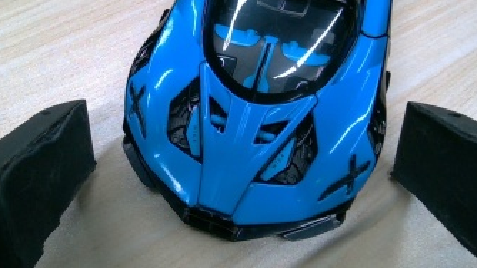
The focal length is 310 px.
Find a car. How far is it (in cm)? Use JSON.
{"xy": [254, 119], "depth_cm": 8.2}
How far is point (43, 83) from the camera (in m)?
0.111
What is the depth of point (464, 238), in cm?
6.6
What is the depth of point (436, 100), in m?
0.108
